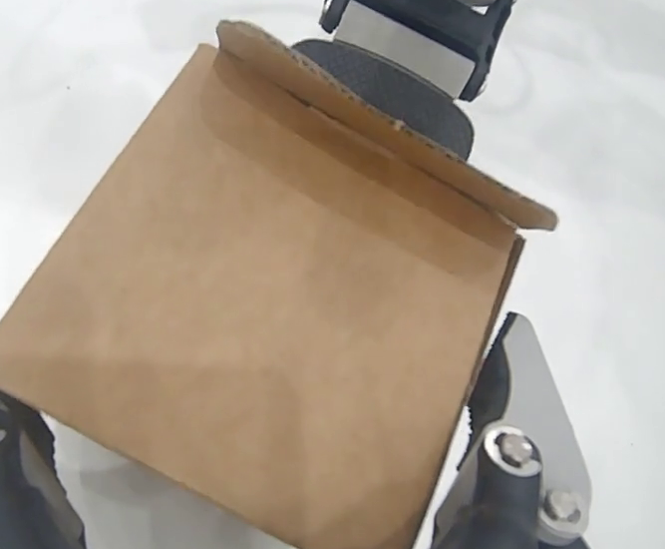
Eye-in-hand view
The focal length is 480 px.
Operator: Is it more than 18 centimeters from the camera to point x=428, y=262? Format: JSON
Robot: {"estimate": false}
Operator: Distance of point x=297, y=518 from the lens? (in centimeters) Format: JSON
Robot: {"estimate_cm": 8.2}
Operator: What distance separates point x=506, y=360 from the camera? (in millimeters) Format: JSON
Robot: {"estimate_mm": 108}
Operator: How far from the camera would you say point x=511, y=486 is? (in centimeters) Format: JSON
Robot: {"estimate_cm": 8.1}
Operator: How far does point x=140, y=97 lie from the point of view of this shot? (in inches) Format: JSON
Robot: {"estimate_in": 7.8}
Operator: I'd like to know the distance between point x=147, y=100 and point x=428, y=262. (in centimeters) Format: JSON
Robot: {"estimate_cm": 15.5}
